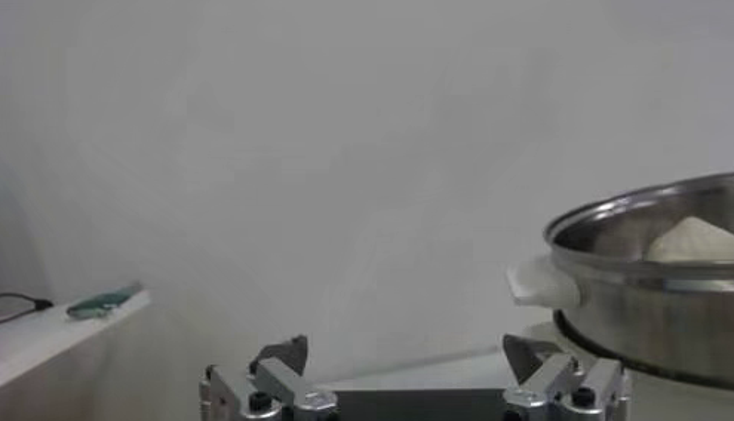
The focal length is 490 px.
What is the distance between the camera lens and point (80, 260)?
755 mm

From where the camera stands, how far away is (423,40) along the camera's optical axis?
0.664 metres

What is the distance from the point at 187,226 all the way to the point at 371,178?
0.284 meters

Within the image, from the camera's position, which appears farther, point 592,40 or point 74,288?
point 74,288

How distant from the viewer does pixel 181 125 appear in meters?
0.712

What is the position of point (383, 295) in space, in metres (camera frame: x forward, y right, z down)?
(0.721, 0.025, 0.127)

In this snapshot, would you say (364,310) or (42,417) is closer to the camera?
(364,310)

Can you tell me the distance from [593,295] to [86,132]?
714mm

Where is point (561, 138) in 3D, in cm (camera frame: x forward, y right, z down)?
(66.2, 26.4, -9.7)

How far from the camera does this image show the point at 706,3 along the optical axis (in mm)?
618

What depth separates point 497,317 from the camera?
0.707 meters

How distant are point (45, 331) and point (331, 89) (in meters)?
0.452

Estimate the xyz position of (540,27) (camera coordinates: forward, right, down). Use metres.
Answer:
(0.645, 0.228, -0.239)

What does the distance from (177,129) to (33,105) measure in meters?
0.220

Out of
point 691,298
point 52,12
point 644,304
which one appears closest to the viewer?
point 691,298

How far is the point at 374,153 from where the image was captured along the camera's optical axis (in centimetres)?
69.2

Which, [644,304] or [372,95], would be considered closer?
[644,304]

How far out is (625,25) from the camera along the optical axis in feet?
2.077

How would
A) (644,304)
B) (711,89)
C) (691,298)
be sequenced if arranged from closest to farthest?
(691,298) < (644,304) < (711,89)

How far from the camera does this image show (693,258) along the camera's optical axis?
40.5 cm

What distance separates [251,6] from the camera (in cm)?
68.1

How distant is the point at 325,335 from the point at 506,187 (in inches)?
13.57

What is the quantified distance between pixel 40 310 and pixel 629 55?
864mm
